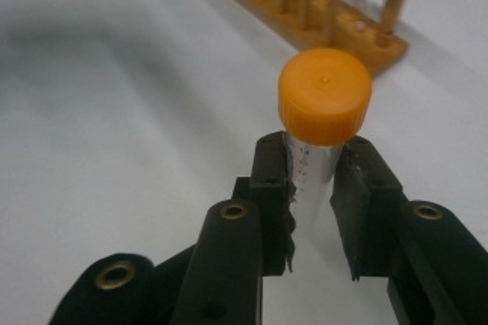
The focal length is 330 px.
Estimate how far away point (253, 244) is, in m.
0.06
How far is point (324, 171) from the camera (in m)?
0.08
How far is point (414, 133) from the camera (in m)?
0.25
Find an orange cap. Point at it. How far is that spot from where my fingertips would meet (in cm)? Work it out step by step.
Where the fingertips would meet: pixel (304, 162), depth ≈ 11.2 cm
Orange cap: pixel (325, 77), depth ≈ 5.8 cm
Forward = object depth - fingertip depth = 5.8 - 11.2 = -5.4 cm
Right of the fingertips ≈ -0.1 cm
Down from the fingertips ≈ -1.8 cm
Total distance = sqrt(forward^2 + right^2 + down^2) = sqrt((-5.4)^2 + (-0.1)^2 + (-1.8)^2) = 5.7 cm
